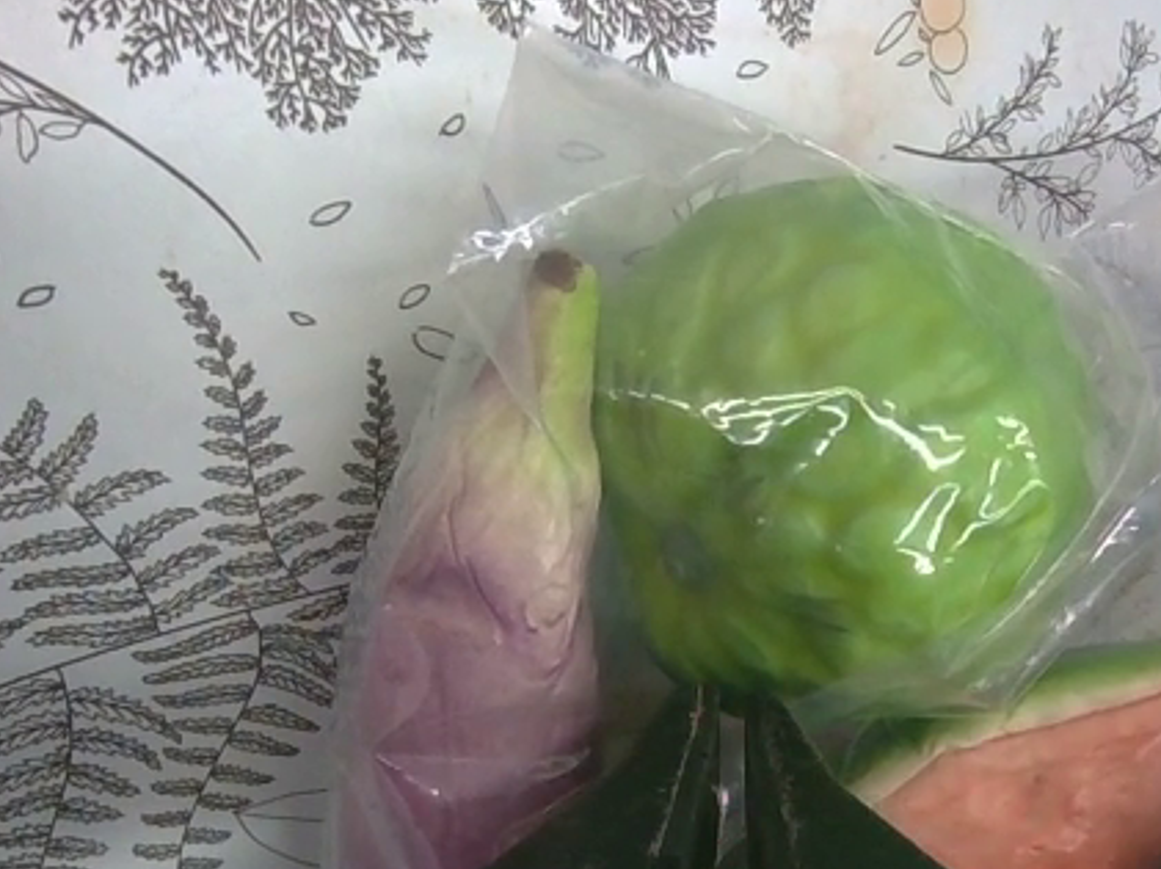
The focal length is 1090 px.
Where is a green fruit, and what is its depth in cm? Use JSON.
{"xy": [845, 395], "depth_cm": 13.4}
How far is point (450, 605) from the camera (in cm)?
13.3
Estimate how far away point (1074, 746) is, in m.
0.151
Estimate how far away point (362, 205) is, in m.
0.148
